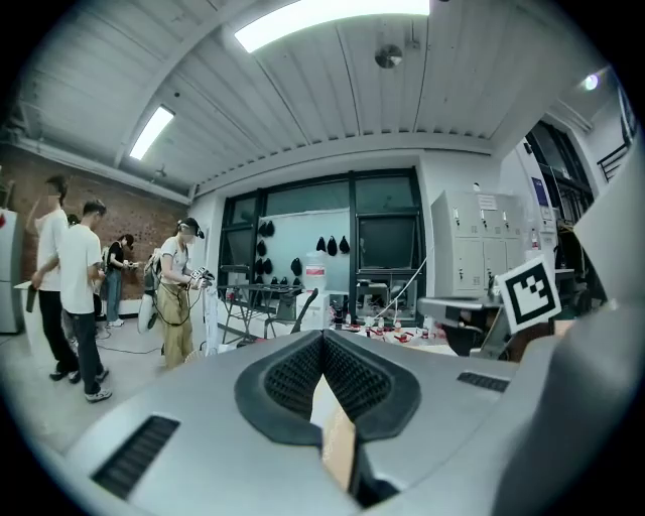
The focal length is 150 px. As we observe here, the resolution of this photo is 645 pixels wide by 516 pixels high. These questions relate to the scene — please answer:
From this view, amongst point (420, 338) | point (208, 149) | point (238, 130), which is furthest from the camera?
point (208, 149)

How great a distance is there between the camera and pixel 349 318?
2.113 m

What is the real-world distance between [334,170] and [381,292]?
2283 mm

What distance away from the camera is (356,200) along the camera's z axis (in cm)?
257.5

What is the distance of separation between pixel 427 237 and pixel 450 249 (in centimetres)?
74.1

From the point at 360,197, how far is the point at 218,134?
8.853 ft

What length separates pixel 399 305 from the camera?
2361 millimetres

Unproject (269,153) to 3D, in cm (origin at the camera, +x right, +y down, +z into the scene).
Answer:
(-104.6, -201.0, 250.7)

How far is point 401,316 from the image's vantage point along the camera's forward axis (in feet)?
7.676

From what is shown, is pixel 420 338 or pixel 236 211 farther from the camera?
pixel 236 211

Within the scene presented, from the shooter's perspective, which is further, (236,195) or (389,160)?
(236,195)

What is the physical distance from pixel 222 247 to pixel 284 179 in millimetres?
2212

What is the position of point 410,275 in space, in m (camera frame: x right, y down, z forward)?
(1.368, 0.283, 2.204)

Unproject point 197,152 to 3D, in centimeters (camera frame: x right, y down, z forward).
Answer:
(-246.7, -204.9, 208.7)

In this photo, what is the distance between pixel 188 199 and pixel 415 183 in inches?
214.22

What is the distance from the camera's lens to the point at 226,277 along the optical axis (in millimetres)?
3310

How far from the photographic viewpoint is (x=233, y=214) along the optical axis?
11.015 ft

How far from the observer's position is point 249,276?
2.930 meters

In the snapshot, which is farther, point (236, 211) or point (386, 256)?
point (236, 211)

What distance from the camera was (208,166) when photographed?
2.589 m

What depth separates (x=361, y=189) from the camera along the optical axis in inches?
101.13

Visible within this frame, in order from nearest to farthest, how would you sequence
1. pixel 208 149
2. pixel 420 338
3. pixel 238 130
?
1. pixel 420 338
2. pixel 238 130
3. pixel 208 149

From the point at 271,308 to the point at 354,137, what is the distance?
132.73 inches
